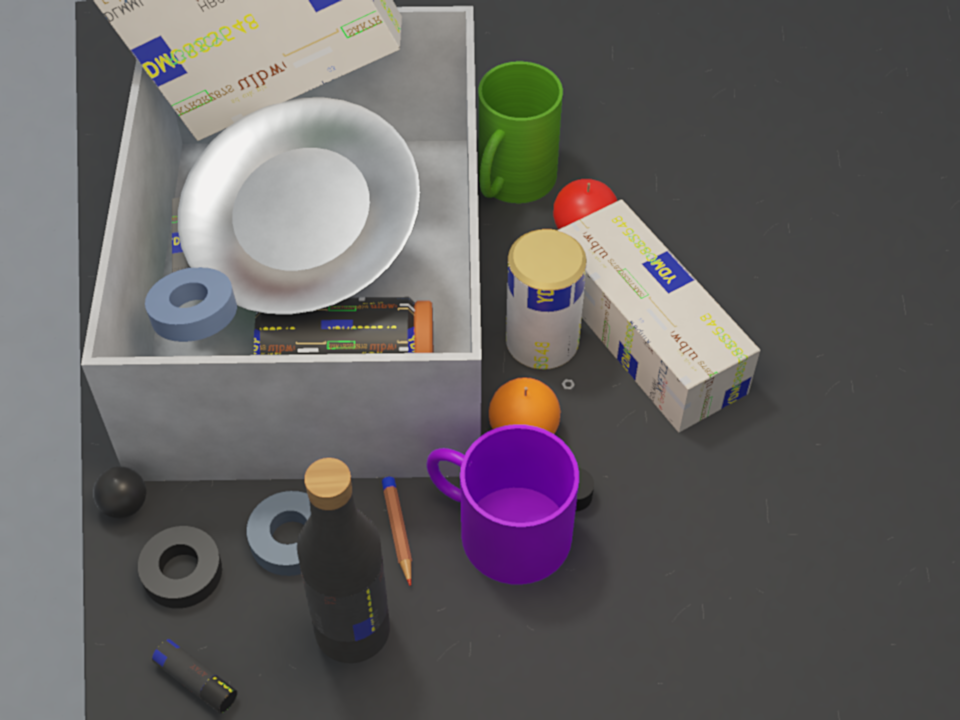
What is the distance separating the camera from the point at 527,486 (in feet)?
3.89

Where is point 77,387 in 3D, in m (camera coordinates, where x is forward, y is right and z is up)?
(2.114, -0.603, -0.041)

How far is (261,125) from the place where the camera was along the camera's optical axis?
1238 millimetres

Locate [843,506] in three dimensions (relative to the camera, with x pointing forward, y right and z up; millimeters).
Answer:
(1185, 305, -123)

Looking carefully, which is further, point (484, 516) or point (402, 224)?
point (402, 224)

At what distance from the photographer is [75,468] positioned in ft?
6.66

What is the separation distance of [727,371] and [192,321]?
1.459 feet

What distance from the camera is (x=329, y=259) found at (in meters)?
1.18

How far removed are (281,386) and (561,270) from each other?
256mm

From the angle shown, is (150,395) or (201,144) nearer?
(150,395)

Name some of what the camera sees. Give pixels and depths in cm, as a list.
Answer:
- can (545, 298): 117.8 cm
- mug (518, 141): 131.4 cm

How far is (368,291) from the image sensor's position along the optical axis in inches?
51.73

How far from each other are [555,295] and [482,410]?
132mm

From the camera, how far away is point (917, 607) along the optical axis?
1.13 metres

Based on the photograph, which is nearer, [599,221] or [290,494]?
[290,494]

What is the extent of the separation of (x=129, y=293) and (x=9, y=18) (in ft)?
5.32

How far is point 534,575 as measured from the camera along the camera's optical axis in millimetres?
1133

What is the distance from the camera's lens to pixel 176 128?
1.40m
